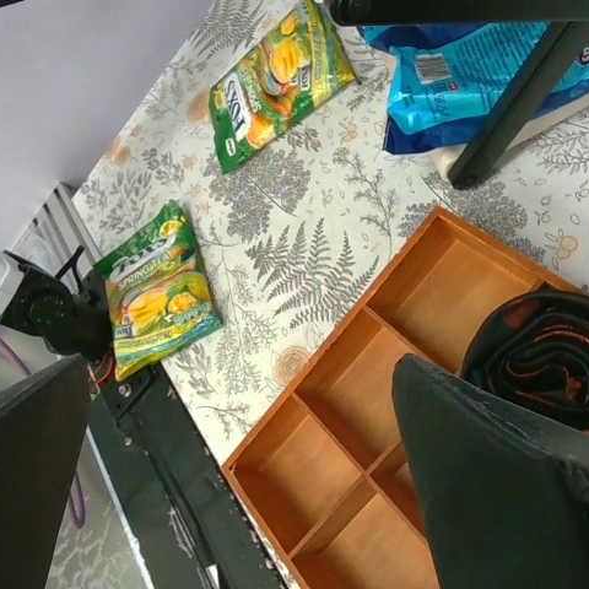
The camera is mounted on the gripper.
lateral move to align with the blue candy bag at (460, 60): Right by 155 mm.
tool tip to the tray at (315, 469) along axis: 85 mm.
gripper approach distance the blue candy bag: 289 mm.
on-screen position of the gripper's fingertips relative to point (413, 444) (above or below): Above.
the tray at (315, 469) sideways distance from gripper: Right by 59 mm.
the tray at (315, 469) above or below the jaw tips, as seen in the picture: Below.
